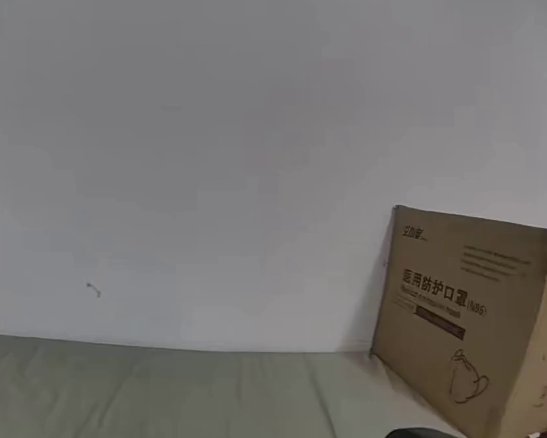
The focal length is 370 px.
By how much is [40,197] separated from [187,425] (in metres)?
0.715

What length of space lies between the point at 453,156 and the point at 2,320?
1602 millimetres

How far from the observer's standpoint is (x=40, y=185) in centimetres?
88.1

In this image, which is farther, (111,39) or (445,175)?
(445,175)

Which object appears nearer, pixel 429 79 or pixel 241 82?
pixel 241 82

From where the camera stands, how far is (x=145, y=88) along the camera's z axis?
37.60 inches

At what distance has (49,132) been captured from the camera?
878 millimetres

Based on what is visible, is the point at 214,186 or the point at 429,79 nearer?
the point at 214,186

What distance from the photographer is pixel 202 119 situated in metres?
1.012

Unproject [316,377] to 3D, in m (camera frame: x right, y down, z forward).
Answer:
(0.136, 0.428, 0.976)

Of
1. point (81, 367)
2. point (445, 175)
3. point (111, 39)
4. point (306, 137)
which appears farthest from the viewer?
point (445, 175)

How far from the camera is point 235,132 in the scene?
104.5 cm

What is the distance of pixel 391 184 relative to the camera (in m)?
1.220

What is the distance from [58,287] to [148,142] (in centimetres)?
48.8

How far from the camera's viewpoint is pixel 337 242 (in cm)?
117.4

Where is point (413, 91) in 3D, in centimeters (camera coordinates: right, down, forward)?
(49.8, -43.3, 122.1)

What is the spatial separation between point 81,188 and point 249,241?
1.640 feet

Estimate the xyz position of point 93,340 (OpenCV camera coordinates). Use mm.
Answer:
(-515, 355, 958)

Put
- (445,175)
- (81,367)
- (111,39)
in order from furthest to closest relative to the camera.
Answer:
(445,175) → (111,39) → (81,367)

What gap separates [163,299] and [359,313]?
64.7cm

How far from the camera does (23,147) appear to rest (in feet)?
2.810

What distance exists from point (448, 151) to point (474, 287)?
592mm

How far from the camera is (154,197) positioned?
987mm
